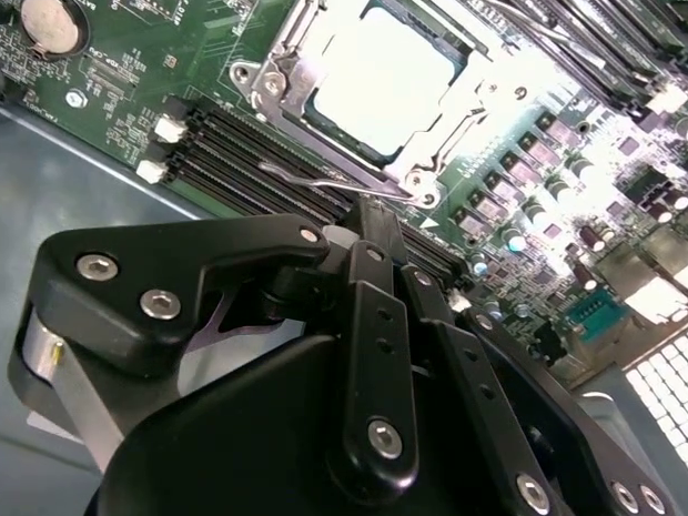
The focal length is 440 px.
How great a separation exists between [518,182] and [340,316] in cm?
13.0

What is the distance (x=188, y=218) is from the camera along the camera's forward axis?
19.9 centimetres

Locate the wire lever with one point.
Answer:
(334, 183)

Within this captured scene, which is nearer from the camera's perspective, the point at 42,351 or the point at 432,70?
the point at 42,351

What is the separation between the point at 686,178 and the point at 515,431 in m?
0.177

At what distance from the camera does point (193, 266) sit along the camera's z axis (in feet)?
0.279

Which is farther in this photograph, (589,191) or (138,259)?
(589,191)

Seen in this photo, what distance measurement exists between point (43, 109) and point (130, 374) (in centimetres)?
16.5

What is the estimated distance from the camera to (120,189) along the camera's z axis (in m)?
0.187

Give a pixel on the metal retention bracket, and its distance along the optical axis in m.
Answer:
(274, 81), 0.169 m

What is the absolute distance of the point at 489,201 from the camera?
0.193 m

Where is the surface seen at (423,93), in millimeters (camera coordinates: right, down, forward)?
(30, -63, 168)

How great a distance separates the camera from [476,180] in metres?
0.195

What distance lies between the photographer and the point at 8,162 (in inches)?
7.14

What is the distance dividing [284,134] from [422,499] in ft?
0.498

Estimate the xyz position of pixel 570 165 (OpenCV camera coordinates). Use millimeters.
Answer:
(99, -40, 191)

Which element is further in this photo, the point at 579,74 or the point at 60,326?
the point at 579,74

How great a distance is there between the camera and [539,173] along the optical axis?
19.3 centimetres

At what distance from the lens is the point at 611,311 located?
0.221 meters
